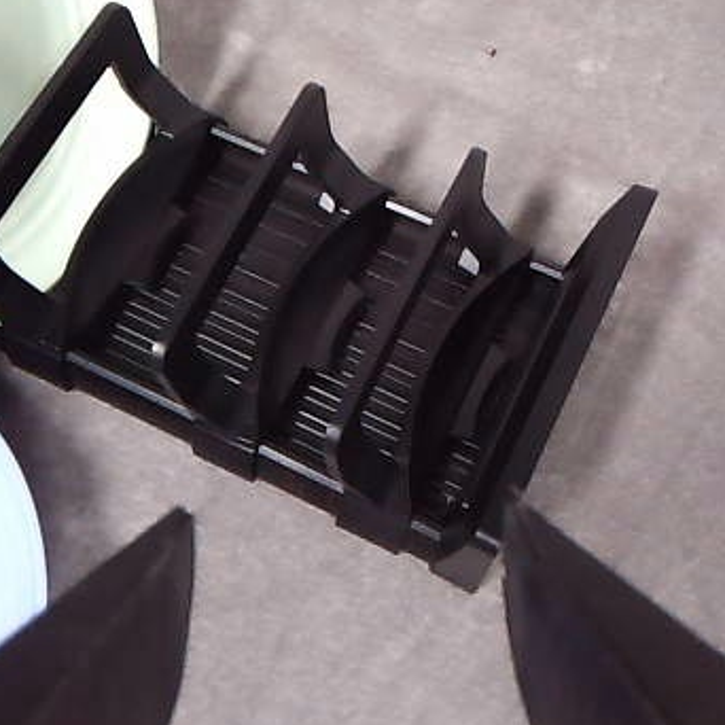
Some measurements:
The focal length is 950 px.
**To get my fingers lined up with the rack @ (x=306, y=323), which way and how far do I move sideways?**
Left: 1.3 centimeters

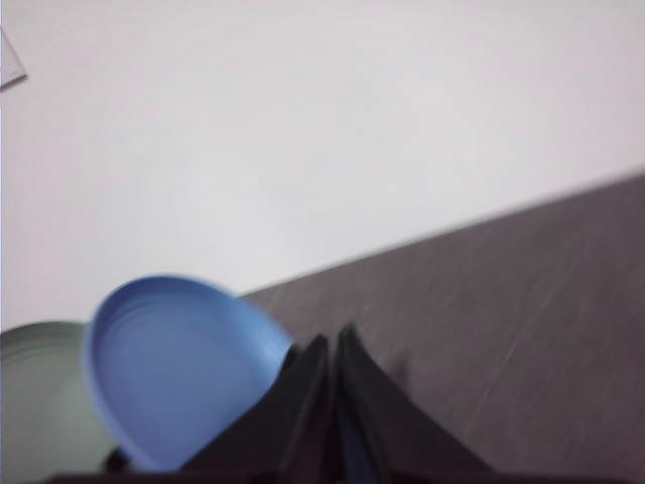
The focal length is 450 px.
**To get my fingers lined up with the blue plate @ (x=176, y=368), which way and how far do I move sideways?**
Left: 11.8 centimeters

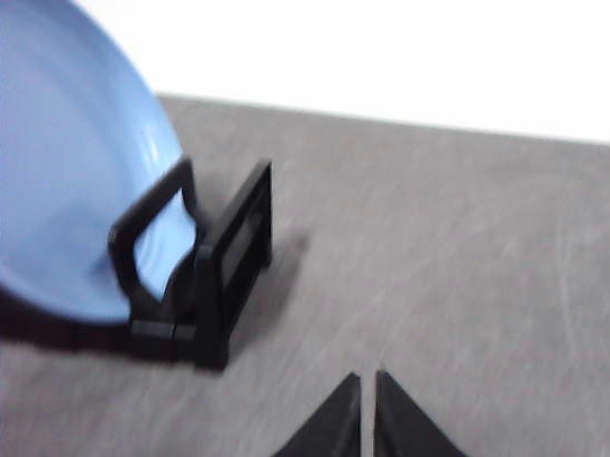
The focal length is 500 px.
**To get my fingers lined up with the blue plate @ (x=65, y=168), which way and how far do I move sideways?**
Left: 17.8 centimeters

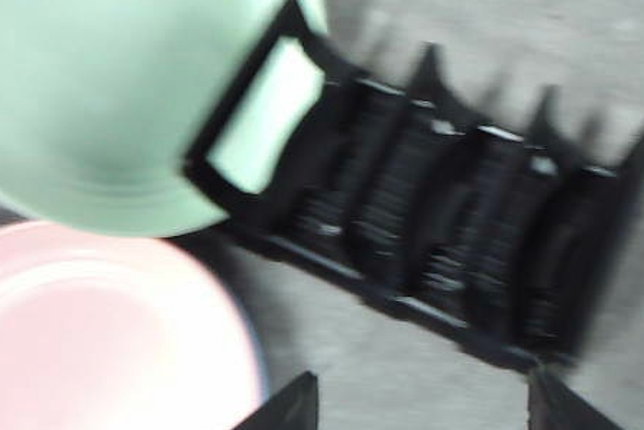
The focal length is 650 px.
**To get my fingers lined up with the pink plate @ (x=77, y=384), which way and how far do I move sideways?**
Left: 17.1 centimeters

